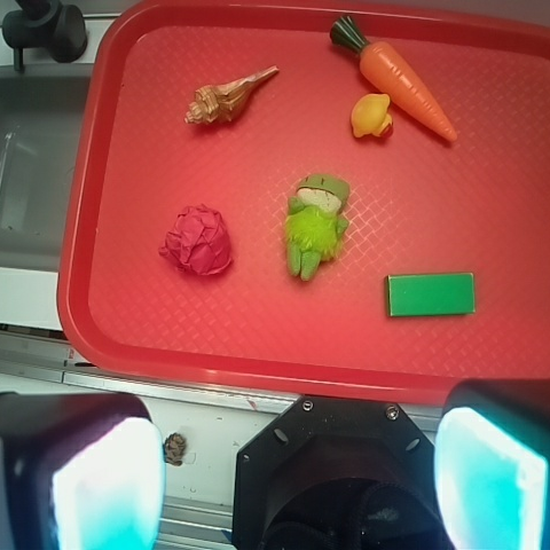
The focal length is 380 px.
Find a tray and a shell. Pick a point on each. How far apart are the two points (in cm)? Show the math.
Tray: pixel (511, 332), depth ~ 28.6 cm
Shell: pixel (226, 100), depth ~ 29.2 cm
Gap in the image plane ~ 28.7 cm
Depth gap = 29.2 - 28.6 = 0.6 cm
Distance = sqrt(gap in the image plane**2 + depth gap**2) = sqrt(28.7**2 + 0.6**2) = 28.7 cm
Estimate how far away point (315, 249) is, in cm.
27.3
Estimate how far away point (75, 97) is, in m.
0.315
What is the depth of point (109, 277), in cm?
29.6
